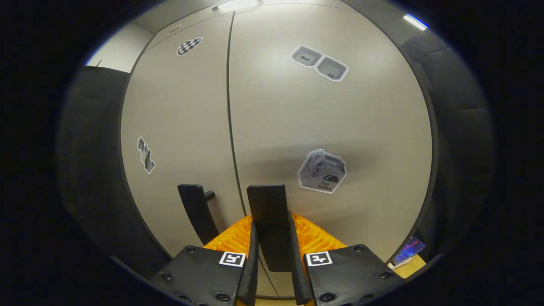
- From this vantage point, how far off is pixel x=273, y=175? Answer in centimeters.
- ~14.9 centimeters
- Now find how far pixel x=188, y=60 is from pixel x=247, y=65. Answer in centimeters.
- ~10.1 centimeters
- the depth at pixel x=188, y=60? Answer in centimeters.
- ~14.4 centimeters
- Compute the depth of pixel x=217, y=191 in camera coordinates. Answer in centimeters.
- ~16.0 centimeters
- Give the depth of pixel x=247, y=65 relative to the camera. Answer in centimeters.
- ~13.8 centimeters
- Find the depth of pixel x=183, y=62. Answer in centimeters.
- ~14.5 centimeters
